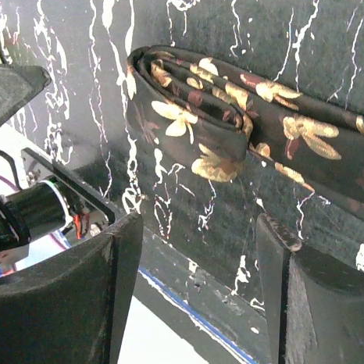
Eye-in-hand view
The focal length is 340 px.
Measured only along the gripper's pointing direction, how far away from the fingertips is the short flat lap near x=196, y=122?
4.9 centimeters

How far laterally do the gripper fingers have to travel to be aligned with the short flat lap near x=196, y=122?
0.1 centimeters left

